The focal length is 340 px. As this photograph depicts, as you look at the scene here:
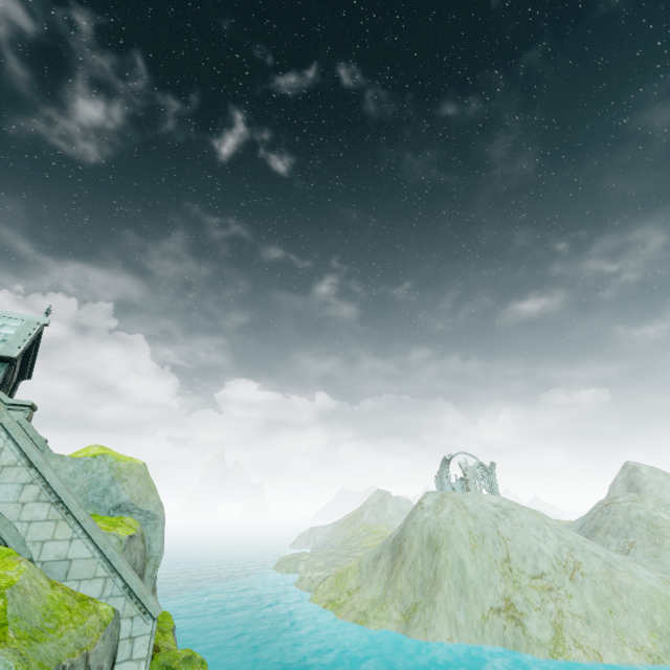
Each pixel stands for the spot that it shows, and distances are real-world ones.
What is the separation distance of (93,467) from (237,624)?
3311cm

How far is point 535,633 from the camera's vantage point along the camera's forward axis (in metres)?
19.7

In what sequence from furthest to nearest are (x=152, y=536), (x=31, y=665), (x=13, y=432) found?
(x=152, y=536)
(x=13, y=432)
(x=31, y=665)

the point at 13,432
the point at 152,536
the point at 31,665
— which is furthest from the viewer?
the point at 152,536

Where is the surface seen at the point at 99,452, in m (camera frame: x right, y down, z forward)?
(-8.28, 4.15, 11.80)

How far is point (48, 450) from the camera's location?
38.1 ft

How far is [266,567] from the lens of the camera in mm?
68875

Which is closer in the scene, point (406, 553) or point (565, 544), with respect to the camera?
point (565, 544)

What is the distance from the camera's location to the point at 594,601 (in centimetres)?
2045

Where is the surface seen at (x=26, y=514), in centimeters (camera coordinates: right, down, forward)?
(-677, 394, 735)

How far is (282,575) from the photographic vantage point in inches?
1823

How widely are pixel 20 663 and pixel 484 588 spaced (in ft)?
84.9

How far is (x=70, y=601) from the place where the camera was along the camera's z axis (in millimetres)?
6609

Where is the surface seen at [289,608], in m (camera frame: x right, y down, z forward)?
(-4.72, 28.37, 34.72)

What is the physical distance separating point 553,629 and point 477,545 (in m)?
5.60

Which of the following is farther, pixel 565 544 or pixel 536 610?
pixel 565 544

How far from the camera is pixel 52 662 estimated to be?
528 centimetres

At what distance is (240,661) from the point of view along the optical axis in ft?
82.4

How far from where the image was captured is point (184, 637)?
30.4 meters

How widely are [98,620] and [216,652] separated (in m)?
28.5

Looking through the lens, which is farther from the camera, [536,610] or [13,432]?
[536,610]

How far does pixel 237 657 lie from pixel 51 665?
28505mm

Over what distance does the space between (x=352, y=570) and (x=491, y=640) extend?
1407 cm
